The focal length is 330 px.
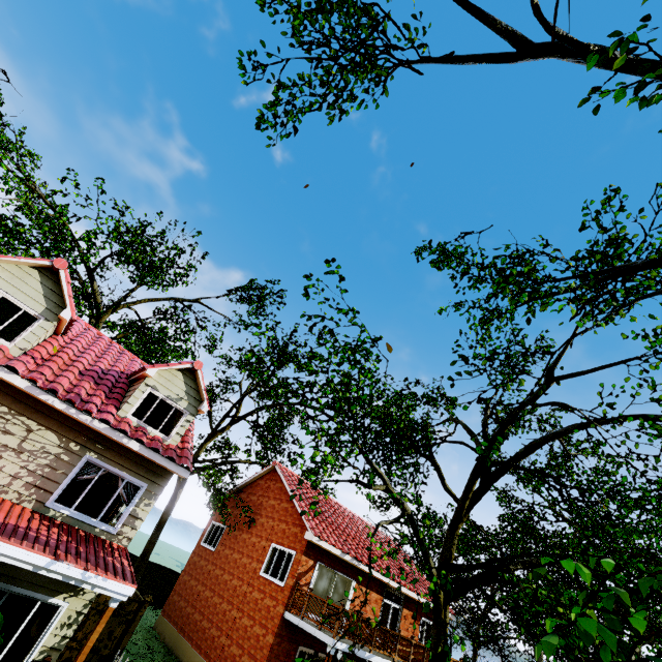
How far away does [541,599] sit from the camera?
7.26 metres

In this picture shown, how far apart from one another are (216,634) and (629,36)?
2275cm

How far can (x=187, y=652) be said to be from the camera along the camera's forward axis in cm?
1606

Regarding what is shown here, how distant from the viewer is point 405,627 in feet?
61.6

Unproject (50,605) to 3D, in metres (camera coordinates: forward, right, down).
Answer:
(8.34, -7.08, 6.92)

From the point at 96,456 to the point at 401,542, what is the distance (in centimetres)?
873

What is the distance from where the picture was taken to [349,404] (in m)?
7.11

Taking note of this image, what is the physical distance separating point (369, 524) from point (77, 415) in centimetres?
2202

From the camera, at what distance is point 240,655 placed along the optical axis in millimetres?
14086

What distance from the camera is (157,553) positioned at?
2400 inches

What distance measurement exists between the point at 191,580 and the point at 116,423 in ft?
50.2

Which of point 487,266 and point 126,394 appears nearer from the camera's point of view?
point 487,266

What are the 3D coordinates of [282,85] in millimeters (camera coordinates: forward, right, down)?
(6328, -920, -4697)

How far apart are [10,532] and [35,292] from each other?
612 centimetres

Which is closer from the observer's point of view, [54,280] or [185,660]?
[54,280]

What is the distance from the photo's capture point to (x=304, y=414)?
7.88 metres

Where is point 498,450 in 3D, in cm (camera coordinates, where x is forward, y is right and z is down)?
(527, 266, 190)

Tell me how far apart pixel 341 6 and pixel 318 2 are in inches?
56.8

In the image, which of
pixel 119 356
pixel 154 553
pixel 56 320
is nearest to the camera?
pixel 56 320

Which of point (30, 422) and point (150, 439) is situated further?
point (150, 439)

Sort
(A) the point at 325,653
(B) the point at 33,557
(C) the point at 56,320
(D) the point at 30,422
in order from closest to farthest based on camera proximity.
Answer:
(B) the point at 33,557 < (D) the point at 30,422 < (C) the point at 56,320 < (A) the point at 325,653

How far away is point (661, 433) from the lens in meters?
6.47

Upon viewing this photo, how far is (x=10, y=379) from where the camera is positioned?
27.3 feet
